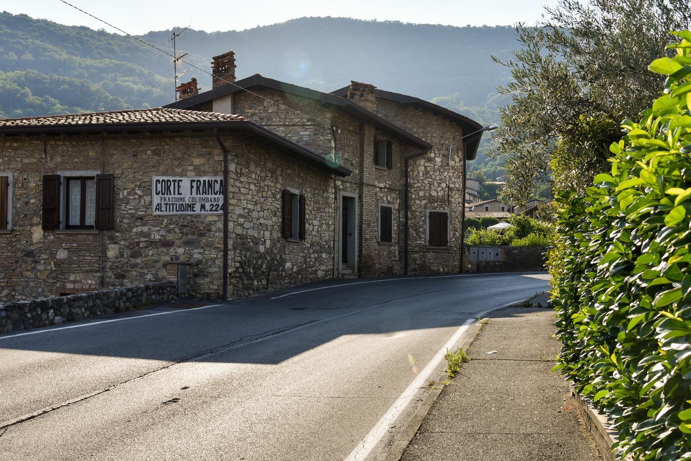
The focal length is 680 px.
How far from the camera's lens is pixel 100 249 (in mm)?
17766

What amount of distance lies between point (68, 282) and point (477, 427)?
1513 centimetres

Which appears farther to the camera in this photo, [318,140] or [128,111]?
[318,140]

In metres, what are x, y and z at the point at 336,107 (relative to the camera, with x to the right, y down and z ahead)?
(-0.34, -4.42, 24.59)

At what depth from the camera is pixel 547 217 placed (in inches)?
573

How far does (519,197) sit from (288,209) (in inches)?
393

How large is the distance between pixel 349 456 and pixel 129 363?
168 inches

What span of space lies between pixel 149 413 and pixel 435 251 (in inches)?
994

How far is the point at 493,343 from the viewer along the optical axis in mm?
9344

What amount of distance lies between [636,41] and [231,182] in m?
10.1

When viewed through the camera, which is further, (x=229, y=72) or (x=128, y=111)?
(x=229, y=72)

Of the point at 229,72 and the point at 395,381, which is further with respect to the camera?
the point at 229,72

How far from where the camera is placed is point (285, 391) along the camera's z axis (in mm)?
6750

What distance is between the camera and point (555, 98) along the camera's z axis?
424 inches

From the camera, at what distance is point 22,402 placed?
6.18 m

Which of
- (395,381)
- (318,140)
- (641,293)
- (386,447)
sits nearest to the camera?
(641,293)

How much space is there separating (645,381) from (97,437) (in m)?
3.94

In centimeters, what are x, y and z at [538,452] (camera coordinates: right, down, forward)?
(133, 153, 471)

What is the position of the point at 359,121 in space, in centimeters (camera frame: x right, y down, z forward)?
(55, -421, 2641)

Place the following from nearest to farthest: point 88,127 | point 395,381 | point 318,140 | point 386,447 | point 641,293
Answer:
point 641,293, point 386,447, point 395,381, point 88,127, point 318,140

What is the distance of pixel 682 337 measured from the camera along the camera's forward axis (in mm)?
2299

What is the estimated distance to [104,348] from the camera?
29.9 feet

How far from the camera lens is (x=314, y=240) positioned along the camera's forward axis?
23172 millimetres
